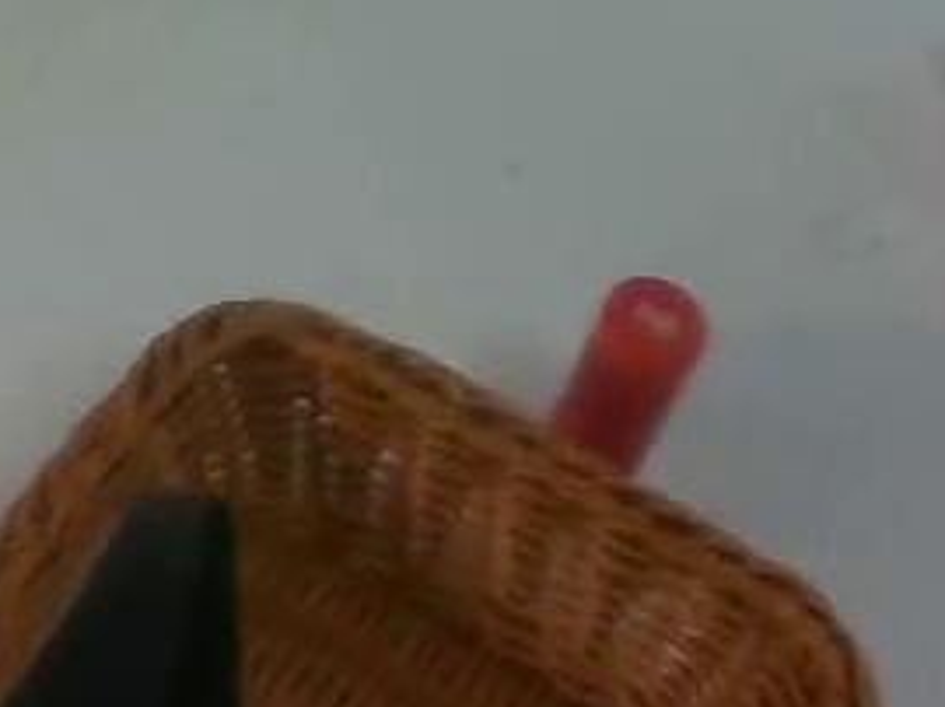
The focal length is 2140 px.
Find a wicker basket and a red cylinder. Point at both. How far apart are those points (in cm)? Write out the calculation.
Wicker basket: at (498, 642), depth ~ 56.8 cm
Red cylinder: at (645, 344), depth ~ 57.8 cm
Gap in the image plane ~ 8.7 cm
Depth gap = 57.8 - 56.8 = 1.0 cm
Total distance = sqrt(gap in the image plane**2 + depth gap**2) = sqrt(8.7**2 + 1.0**2) = 8.8 cm
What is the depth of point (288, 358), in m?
0.569
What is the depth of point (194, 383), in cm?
55.6
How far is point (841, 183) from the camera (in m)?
0.716
